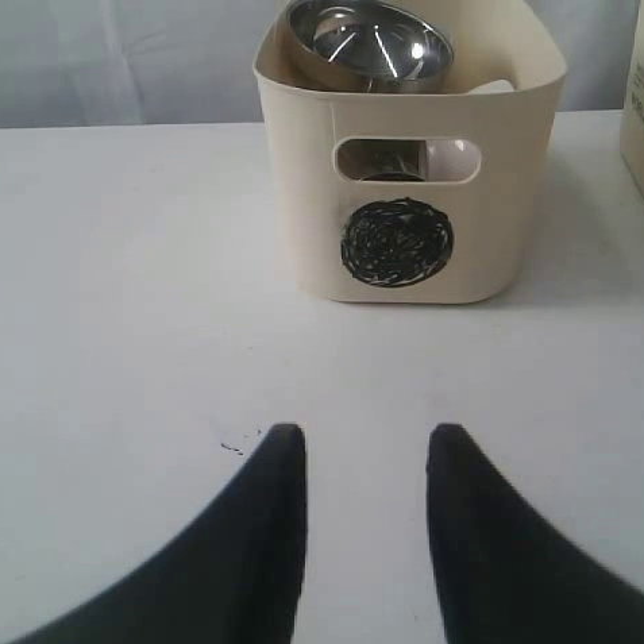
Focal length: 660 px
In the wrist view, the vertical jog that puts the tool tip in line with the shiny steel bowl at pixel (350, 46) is 7 centimetres up.
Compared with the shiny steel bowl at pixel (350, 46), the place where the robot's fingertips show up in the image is lower.
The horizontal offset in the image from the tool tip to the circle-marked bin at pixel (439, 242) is 4 centimetres to the right.
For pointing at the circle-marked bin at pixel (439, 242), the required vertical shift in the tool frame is down.
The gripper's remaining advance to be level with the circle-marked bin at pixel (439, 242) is 26 centimetres.
